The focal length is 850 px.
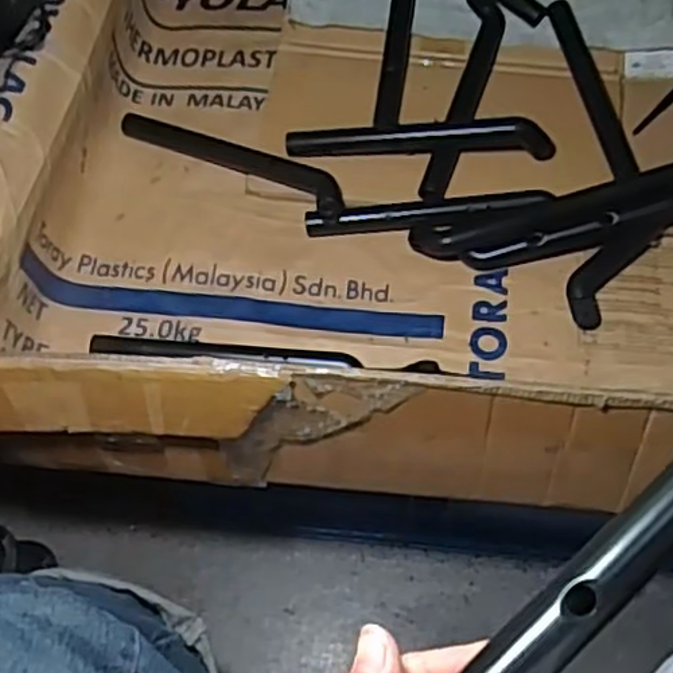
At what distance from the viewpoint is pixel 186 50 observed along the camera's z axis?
87.9cm

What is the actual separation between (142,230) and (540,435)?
406mm

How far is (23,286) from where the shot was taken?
71.1 centimetres

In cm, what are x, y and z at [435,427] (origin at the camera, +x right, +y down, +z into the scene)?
(7.1, 6.5, 61.1)

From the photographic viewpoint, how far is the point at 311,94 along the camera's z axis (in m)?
0.826

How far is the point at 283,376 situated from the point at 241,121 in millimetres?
352

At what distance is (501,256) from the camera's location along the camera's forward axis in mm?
750

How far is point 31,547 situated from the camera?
881mm

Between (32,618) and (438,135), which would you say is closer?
(32,618)

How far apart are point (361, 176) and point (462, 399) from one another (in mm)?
282

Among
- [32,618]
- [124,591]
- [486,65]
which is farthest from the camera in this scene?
[486,65]

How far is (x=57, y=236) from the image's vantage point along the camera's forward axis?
2.492ft

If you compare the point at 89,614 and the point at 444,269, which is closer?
the point at 89,614

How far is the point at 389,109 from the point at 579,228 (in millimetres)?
219

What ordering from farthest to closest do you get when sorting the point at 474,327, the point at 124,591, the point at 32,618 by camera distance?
1. the point at 474,327
2. the point at 124,591
3. the point at 32,618

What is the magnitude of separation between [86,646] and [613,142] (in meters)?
0.617

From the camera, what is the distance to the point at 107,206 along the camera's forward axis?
2.584 feet

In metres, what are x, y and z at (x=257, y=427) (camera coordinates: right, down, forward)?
(-0.056, 0.065, 0.613)

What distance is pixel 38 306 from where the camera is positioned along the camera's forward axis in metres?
0.732

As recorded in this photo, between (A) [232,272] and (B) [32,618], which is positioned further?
(A) [232,272]

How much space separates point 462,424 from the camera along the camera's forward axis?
60.4 cm

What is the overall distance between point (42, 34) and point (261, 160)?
0.712 feet

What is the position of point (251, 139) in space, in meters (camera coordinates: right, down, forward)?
(-0.082, -0.190, 0.819)
